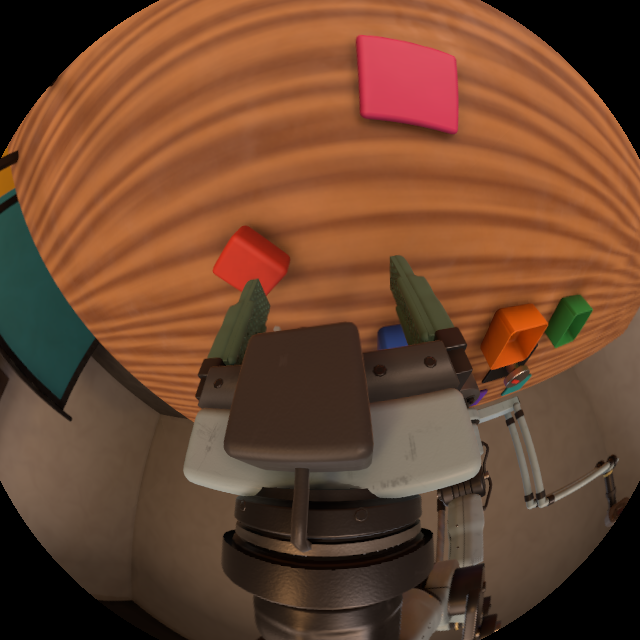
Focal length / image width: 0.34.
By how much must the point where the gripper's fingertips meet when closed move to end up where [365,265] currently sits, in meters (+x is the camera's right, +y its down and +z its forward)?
(0.043, -0.028, 0.058)

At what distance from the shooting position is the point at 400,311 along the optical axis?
5.14 inches

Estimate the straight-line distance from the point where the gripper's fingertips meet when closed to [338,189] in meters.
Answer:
0.085

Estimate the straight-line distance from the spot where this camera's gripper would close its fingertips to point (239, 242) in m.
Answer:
0.080

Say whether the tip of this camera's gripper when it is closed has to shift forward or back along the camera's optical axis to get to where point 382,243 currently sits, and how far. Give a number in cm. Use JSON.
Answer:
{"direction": "forward", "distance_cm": 4.0}

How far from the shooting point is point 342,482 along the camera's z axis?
0.044 meters

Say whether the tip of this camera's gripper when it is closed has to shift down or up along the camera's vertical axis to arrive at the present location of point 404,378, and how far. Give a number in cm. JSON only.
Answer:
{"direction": "down", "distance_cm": 4.6}

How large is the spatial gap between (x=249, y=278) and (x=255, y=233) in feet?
0.139

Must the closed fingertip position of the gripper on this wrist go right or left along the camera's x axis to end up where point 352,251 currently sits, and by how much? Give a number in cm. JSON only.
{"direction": "right", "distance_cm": 2.8}

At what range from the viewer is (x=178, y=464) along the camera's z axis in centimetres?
240.9

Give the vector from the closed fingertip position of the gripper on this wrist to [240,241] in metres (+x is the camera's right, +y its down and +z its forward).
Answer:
(-0.070, -0.037, 0.007)

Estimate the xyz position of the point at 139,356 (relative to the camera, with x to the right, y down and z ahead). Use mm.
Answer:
(-394, 80, 351)

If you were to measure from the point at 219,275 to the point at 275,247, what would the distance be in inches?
2.32

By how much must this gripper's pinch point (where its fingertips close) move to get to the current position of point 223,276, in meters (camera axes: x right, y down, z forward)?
(-0.094, -0.013, 0.028)

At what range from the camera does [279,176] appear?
15.3 cm

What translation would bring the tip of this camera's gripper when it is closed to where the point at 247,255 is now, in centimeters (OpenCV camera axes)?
(-6.5, -2.7, 1.4)

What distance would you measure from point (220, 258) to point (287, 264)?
0.062 metres

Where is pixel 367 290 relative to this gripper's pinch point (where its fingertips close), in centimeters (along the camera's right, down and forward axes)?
(4.9, -0.5, 7.9)

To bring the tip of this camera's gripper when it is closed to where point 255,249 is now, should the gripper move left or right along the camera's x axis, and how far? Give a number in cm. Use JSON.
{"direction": "left", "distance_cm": 5.8}

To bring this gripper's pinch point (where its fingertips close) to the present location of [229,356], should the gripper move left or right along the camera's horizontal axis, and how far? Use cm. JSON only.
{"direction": "left", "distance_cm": 4.9}
